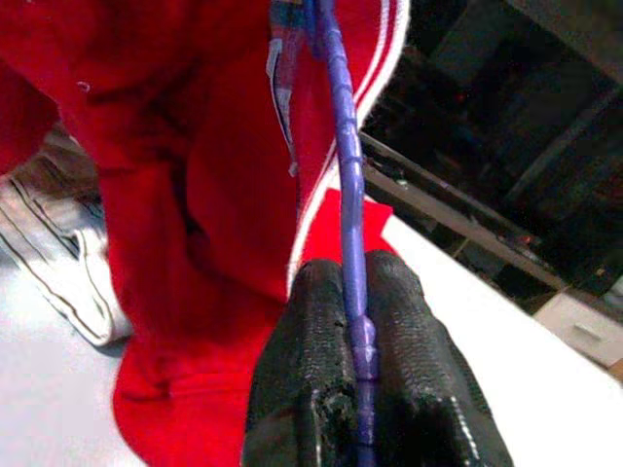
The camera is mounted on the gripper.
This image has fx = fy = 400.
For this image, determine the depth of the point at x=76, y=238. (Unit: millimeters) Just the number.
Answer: 247
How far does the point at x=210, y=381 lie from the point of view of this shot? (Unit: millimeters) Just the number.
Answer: 199
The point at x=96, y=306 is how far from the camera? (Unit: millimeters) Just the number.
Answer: 215
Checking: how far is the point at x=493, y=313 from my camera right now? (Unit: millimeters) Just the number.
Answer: 544
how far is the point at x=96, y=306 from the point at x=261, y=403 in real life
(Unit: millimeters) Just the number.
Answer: 191
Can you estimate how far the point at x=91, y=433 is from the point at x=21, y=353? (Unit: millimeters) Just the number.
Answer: 52
